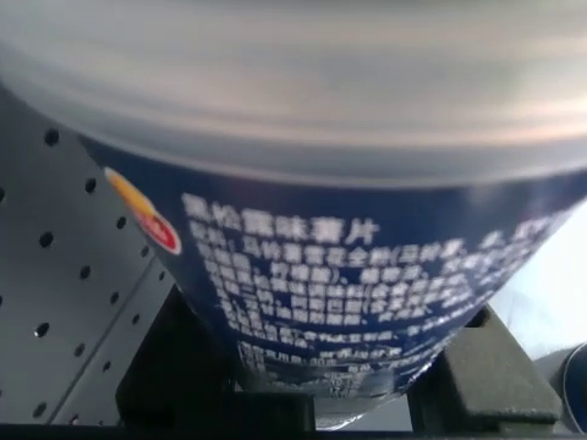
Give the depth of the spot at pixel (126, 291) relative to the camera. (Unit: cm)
approx. 17.6 cm
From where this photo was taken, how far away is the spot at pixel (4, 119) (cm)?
approx. 10.5 cm
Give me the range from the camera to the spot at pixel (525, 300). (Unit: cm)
approx. 24.4 cm
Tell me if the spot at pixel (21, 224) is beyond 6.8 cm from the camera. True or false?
true
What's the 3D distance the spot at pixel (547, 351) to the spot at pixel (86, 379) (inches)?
approx. 9.4 in
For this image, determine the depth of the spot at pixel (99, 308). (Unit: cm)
approx. 16.2 cm
